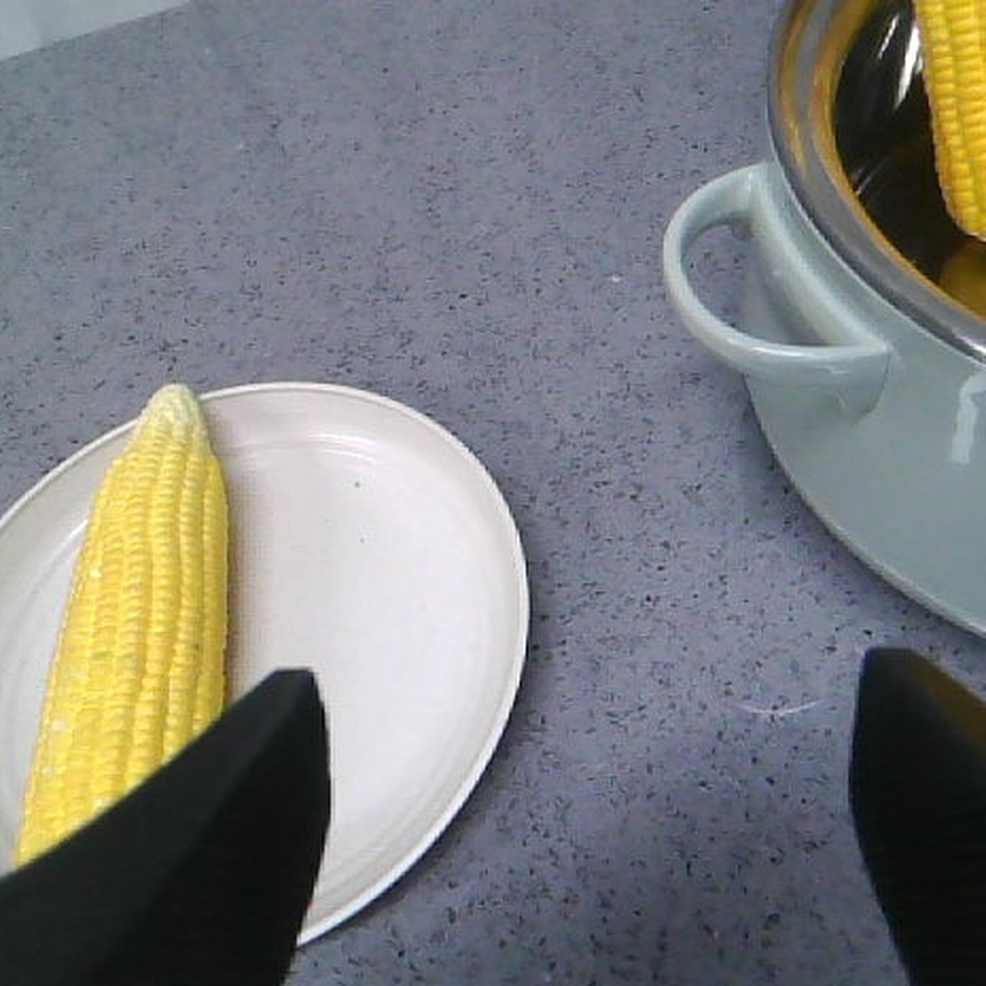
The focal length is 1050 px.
Operator: Left or right: which direction should I push the corn at (x=138, y=668) to close its gap with the photo's centre line?
Robot: Right.
Operator: Turned upside down, would this picture show the corn at (x=138, y=668) on the gripper's right?
Robot: Yes.
